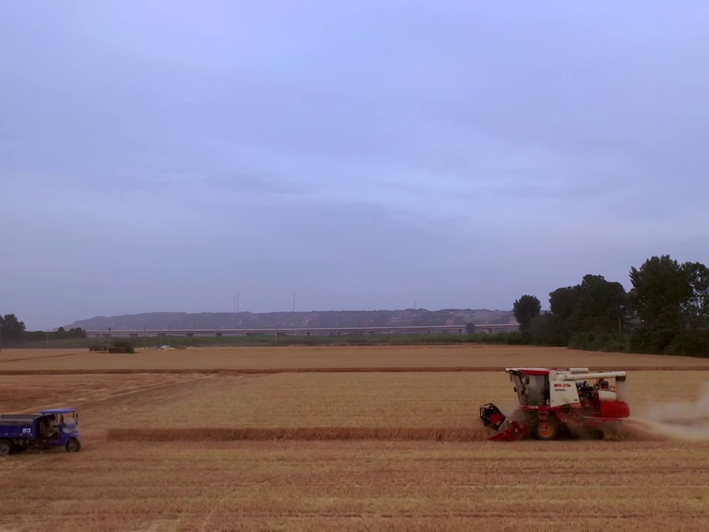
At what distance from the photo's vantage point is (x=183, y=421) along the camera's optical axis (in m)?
22.8

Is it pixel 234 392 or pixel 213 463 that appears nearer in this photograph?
pixel 213 463

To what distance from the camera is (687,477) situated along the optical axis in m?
14.3

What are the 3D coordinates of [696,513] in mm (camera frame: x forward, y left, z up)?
(11714, -5915, -4282)

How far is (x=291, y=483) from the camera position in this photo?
14.4 m

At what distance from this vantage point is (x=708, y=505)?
1211 cm

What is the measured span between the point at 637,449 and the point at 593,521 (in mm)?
7122

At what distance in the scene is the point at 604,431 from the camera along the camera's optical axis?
64.0ft

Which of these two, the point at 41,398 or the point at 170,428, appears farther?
the point at 41,398

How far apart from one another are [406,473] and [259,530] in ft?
15.3

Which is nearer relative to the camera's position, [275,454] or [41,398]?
[275,454]

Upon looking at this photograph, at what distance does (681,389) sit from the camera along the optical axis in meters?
31.6

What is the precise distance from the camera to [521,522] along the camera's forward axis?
11.3m

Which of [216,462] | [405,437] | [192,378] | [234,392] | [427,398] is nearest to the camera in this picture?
[216,462]

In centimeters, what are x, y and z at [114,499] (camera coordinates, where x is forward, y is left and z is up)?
(1345, 473, -460)

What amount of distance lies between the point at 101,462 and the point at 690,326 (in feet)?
243

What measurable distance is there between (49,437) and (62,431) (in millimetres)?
366

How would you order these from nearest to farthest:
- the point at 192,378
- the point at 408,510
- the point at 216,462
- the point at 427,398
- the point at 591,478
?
1. the point at 408,510
2. the point at 591,478
3. the point at 216,462
4. the point at 427,398
5. the point at 192,378

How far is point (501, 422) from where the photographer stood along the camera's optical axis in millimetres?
20258

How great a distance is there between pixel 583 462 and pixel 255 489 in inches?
299

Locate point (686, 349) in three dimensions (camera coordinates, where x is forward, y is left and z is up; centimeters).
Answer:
(7269, -3567, -895)

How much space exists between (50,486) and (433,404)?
14.8m

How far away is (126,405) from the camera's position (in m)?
31.3
